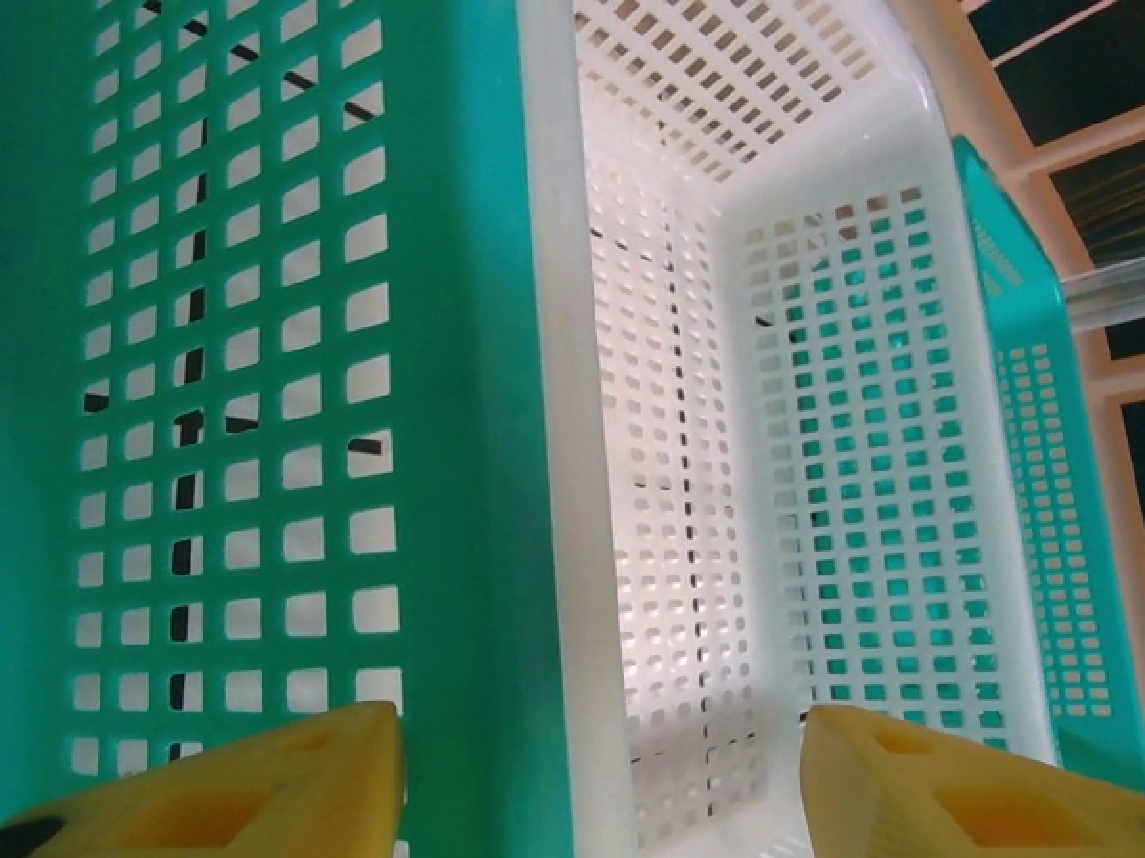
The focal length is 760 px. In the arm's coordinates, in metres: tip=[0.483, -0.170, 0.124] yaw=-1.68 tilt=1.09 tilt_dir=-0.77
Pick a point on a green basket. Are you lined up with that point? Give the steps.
Green basket: pixel (221, 560)
Spot straight below the gripper: (558, 738)
Gap right in the picture: about -0.021 m
Gap up in the picture: about 0.028 m
Picture right, in the arm's axes = (cos(yaw), sin(yaw)) = (cos(-1.68), sin(-1.68)) = (-0.109, -0.994)
Picture up, in the arm's axes = (-sin(yaw), cos(yaw)) = (0.994, -0.109)
Move = gap right * picture right + gap up * picture up = -0.021 * (-0.109, -0.994) + 0.028 * (0.994, -0.109) = (0.030, 0.018) m
Goal = tip + move = (0.483, -0.170) + (0.030, 0.018) = (0.513, -0.152) m
Distance to move = sqrt(0.030^2 + 0.018^2) = 0.035 m
Lined up (within 0.02 m)? 0.035 >= 0.02, so no
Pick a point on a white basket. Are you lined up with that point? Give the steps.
White basket: pixel (770, 167)
Spot straight below the gripper: (558, 738)
Gap right in the picture: about 0.192 m
Gap up in the picture: about 0.237 m
Picture right, in the arm's axes = (cos(yaw), sin(yaw)) = (cos(-1.68), sin(-1.68)) = (-0.109, -0.994)
Picture up, in the arm's axes = (-sin(yaw), cos(yaw)) = (0.994, -0.109)
Move = gap right * picture right + gap up * picture up = 0.192 * (-0.109, -0.994) + 0.237 * (0.994, -0.109) = (0.215, -0.217) m
Goal = tip + move = (0.483, -0.170) + (0.215, -0.217) = (0.698, -0.387) m
Distance to move = sqrt(0.215^2 + (-0.217)^2) = 0.305 m
Lined up (within 0.02 m)? 0.305 >= 0.02, so no
